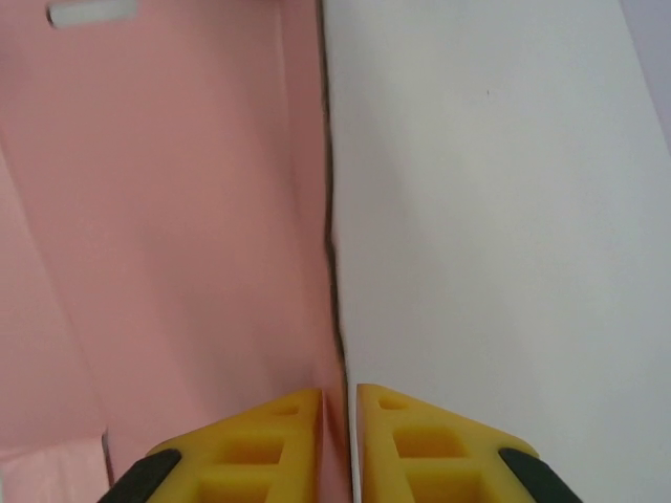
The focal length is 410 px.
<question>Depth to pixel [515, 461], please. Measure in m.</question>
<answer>The distance between the lens and pixel [515, 461] is 0.060 metres.</answer>
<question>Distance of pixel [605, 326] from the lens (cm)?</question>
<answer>In this image, the depth of pixel [605, 326] is roughly 32.8 centimetres.</answer>
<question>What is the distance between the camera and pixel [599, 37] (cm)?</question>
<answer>Looking through the camera, pixel [599, 37] is about 36.3 centimetres away.</answer>
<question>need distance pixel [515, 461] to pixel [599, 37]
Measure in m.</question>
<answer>Measured in 3D, the distance from pixel [515, 461] to pixel [599, 37] is 0.429 metres.</answer>
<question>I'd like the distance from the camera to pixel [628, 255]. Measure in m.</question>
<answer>The camera is separated from pixel [628, 255] by 0.352 metres.</answer>
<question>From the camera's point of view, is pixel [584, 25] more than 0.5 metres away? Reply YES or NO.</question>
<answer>NO</answer>
